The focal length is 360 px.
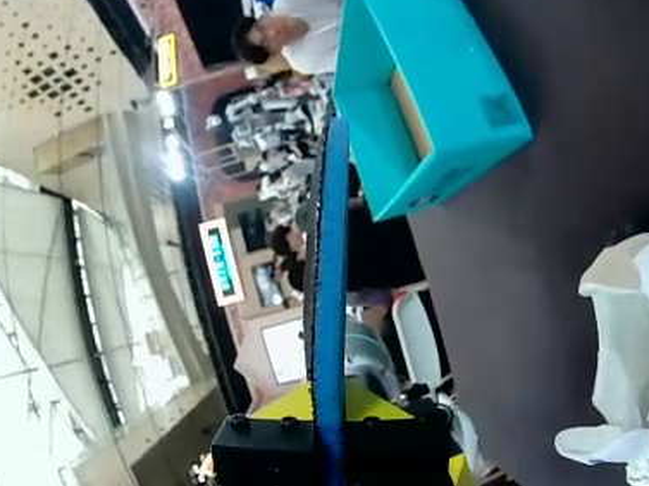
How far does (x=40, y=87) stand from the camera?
433.4 centimetres

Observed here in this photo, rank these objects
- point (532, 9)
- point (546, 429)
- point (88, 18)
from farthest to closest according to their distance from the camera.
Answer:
point (88, 18) > point (546, 429) > point (532, 9)

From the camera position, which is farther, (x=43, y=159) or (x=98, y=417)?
(x=43, y=159)

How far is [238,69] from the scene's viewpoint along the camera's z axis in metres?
5.86

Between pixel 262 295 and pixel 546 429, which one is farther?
pixel 262 295

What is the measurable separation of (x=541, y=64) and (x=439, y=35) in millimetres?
132

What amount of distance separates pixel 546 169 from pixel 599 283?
219mm

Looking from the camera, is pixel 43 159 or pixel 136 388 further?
pixel 136 388

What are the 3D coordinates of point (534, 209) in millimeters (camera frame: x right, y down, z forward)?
(272, -44, 413)

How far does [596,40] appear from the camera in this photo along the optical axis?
221 millimetres

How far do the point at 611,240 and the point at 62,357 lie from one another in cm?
620.2

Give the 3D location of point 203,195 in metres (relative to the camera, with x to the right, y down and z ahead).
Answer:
(-2.442, -0.962, 7.034)

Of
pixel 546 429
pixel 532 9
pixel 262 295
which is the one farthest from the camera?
pixel 262 295

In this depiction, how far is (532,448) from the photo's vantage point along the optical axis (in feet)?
1.69

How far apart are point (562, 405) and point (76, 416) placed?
5982 millimetres

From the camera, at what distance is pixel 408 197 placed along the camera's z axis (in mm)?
546

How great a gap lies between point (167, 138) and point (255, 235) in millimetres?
2629

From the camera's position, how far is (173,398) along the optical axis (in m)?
6.33

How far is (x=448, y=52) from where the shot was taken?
0.38m

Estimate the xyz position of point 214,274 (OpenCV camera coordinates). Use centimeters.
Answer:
(-227.3, 65.2, 723.0)

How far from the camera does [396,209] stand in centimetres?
62.8

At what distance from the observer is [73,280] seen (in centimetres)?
525.3

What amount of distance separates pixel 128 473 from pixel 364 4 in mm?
6407
